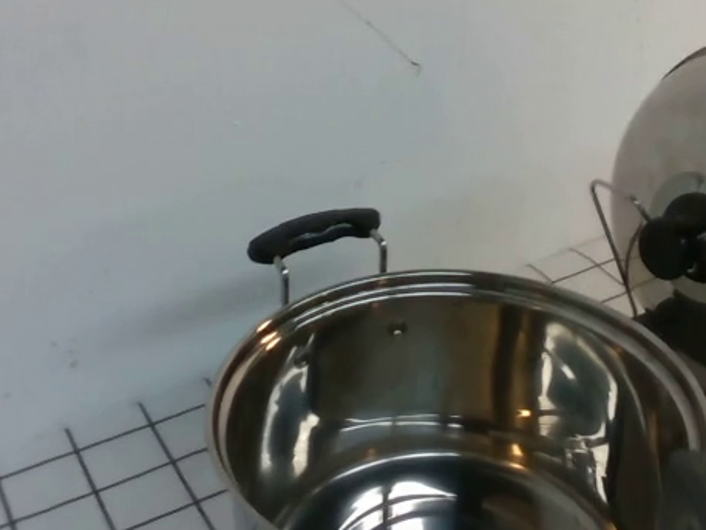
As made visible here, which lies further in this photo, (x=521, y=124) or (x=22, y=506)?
(x=521, y=124)

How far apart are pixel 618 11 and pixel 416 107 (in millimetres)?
187

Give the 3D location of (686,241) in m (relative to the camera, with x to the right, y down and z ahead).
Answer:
(0.198, -0.014, 0.553)

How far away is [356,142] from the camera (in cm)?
66.7

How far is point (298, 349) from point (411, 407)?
95 millimetres

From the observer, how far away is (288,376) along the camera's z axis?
1.722 feet

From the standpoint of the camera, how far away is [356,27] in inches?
24.58

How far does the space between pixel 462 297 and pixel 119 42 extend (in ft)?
0.820

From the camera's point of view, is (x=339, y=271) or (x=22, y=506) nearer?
(x=22, y=506)

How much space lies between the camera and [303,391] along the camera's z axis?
1.770 feet

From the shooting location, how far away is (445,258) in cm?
76.2

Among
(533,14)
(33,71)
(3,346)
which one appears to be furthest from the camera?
(533,14)

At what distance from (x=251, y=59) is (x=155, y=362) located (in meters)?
0.225

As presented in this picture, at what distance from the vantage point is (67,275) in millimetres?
604

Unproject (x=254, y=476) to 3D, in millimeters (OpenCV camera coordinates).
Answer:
(-53, 113, 497)

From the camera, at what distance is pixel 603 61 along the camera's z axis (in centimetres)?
74.8

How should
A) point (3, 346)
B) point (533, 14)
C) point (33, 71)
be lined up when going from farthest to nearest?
1. point (533, 14)
2. point (3, 346)
3. point (33, 71)

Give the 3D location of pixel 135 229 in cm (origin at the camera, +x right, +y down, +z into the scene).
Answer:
(-14.2, -2.3, 61.3)

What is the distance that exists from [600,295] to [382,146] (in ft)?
0.757

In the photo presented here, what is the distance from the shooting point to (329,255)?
27.68 inches

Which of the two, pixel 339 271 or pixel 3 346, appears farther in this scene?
pixel 339 271

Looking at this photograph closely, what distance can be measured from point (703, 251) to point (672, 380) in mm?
126

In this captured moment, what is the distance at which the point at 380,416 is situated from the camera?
0.578 m
